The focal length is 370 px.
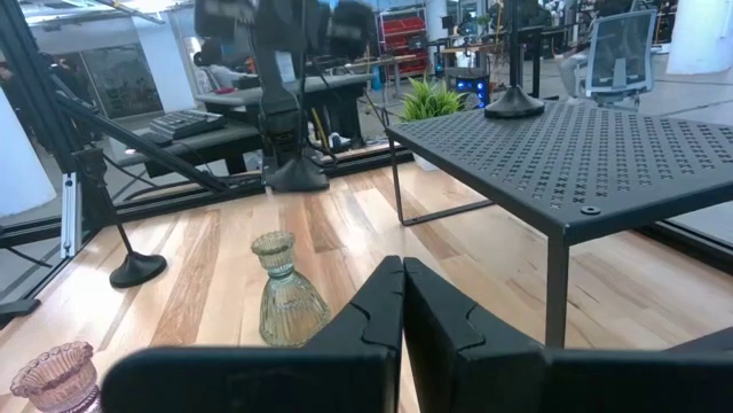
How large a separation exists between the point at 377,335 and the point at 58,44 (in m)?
4.441

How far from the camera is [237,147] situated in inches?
38.95

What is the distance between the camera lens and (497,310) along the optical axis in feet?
1.091

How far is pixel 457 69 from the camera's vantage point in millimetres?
4220

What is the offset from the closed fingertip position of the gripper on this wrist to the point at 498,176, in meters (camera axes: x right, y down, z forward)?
(0.085, -0.041, 0.160)

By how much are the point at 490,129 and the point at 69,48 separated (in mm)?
4221

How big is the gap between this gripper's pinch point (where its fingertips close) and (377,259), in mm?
335

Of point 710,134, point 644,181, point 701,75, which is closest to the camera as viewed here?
point 644,181

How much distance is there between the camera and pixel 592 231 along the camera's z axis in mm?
197

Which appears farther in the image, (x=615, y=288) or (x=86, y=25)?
(x=86, y=25)

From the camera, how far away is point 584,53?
3552 millimetres

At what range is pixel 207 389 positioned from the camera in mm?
35

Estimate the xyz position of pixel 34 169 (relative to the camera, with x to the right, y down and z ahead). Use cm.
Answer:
(-287.6, -33.3, 319.5)

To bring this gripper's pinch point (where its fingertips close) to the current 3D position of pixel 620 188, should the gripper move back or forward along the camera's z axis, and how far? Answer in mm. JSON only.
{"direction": "forward", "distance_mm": 115}

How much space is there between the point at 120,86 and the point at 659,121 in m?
4.161

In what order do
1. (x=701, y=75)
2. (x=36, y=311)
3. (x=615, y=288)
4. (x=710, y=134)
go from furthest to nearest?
1. (x=701, y=75)
2. (x=36, y=311)
3. (x=615, y=288)
4. (x=710, y=134)

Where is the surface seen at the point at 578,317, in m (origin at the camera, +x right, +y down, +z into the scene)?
(0.178, 0.092, 0.310)

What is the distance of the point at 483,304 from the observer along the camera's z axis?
342mm

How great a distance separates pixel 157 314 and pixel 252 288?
4.02 inches

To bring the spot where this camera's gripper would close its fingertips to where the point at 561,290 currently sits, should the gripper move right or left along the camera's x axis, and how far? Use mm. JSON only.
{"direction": "right", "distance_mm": 98}

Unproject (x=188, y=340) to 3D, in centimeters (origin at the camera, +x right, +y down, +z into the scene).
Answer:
(-17.2, 12.7, 35.5)

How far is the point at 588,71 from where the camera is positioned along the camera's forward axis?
3437mm

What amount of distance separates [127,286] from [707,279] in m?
0.621

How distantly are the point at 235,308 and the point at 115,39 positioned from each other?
3.964 m

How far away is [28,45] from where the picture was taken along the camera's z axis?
0.551 meters

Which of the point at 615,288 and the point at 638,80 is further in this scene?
the point at 638,80
